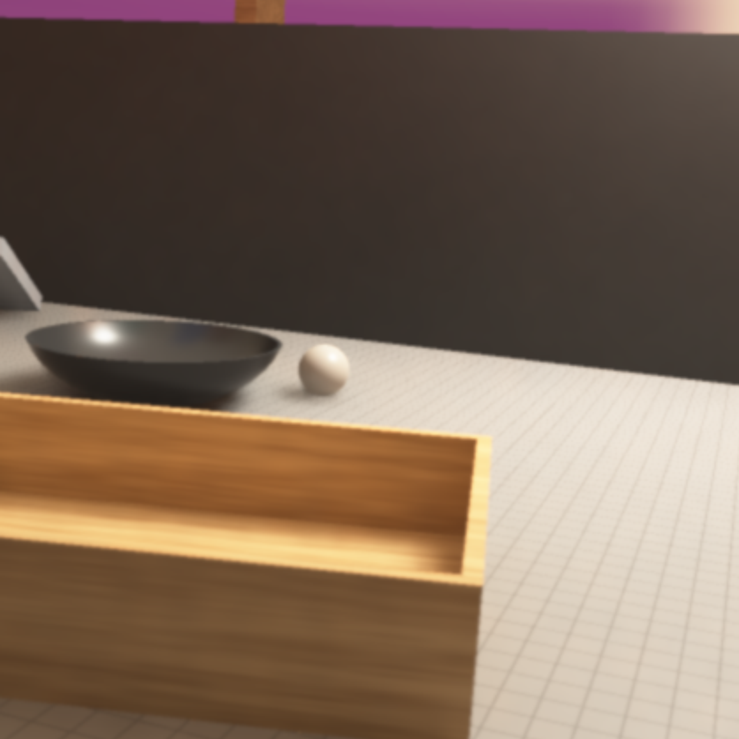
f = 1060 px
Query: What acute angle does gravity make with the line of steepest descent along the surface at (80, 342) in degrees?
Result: 37
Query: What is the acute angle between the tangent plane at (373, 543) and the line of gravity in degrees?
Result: 90
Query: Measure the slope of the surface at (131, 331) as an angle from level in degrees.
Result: 59
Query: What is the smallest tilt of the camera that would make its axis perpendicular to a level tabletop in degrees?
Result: 79
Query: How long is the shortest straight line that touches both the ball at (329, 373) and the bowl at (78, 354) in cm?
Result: 2
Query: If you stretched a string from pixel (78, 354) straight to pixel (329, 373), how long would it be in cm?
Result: 20
